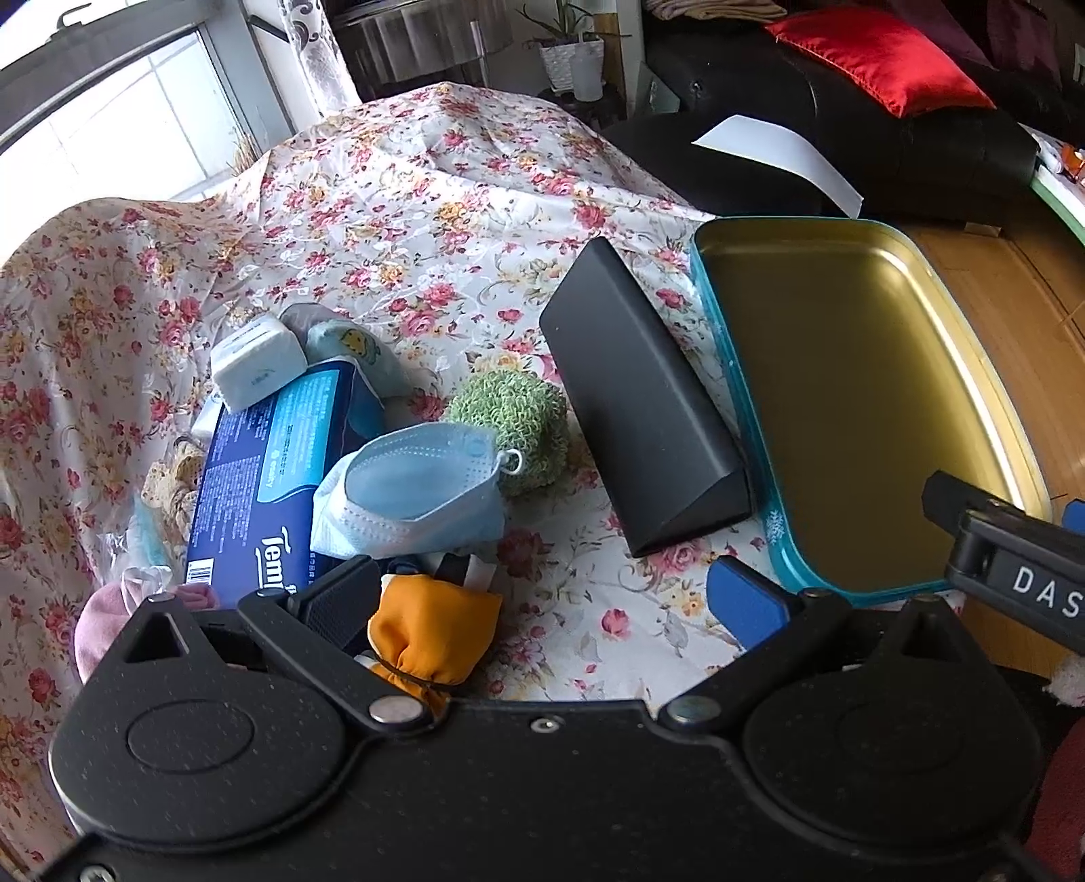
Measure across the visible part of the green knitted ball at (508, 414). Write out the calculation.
Actual size ≈ 6.6 cm
Edge pixels: (474, 371), (559, 476)
Apparent size = √((559 − 474)² + (476 − 371)²) = 135 px
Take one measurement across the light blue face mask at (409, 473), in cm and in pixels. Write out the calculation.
Actual size ≈ 4.8 cm
Edge pixels: (409, 554), (410, 427)
Apparent size = √((410 − 409)² + (554 − 427)²) = 127 px
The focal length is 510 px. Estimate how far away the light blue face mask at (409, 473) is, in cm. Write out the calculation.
Depth = focal length × actual size / apparent size = 510 × 4.8 / 127 = 19.3 cm
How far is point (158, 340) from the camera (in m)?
0.35
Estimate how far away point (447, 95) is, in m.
0.52
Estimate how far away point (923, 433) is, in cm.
25.8
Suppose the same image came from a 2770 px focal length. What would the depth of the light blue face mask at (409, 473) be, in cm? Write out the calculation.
Depth = focal length × actual size / apparent size = 2770 × 4.8 / 127 = 104.7 cm
